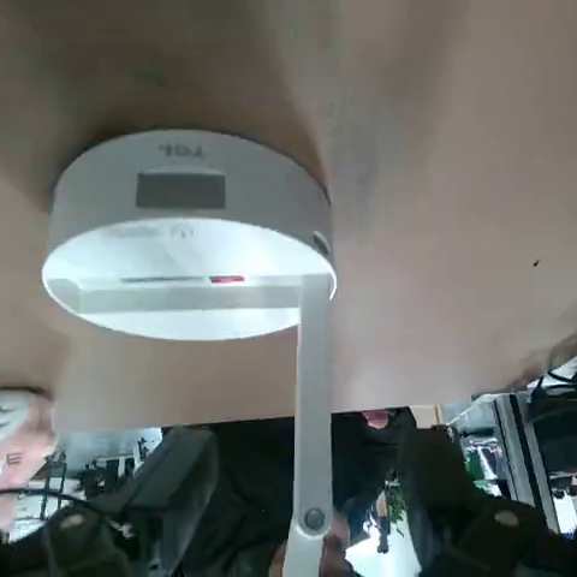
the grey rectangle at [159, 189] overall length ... 0.027 meters
